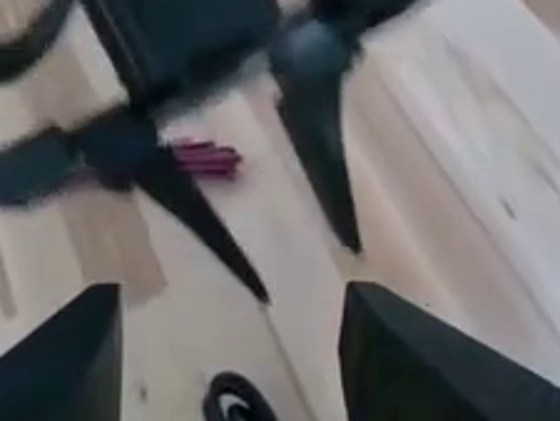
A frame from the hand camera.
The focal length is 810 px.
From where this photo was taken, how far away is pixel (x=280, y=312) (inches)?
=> 17.3 in
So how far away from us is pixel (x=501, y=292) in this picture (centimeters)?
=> 42.5 cm
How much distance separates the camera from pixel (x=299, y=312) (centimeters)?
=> 43.6 cm
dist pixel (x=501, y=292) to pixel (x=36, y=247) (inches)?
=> 10.5 in
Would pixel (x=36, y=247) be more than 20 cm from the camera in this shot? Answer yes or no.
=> yes
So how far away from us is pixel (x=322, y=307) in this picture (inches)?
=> 17.2 in
